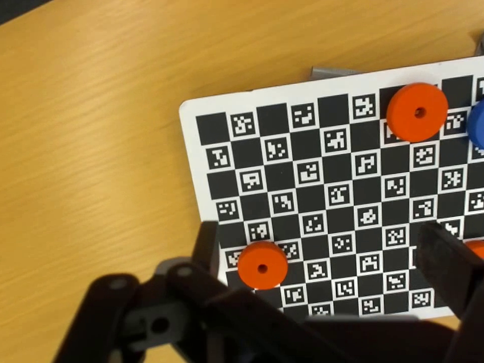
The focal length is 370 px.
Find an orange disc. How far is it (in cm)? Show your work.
Location: (417, 109)
Endpoints: (407, 140), (426, 83)
Size in the image = sqrt((426 - 407)**2 + (140 - 83)**2) = 60 px
Physical size ~ 3.6 cm
Depth = focal length * physical size / size in the image = 370 * 3.6 / 60 = 22.2 cm
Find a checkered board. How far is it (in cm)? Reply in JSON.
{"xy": [311, 182], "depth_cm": 25.9}
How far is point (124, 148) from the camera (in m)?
0.27
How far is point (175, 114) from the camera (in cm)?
26.2
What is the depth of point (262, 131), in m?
0.25
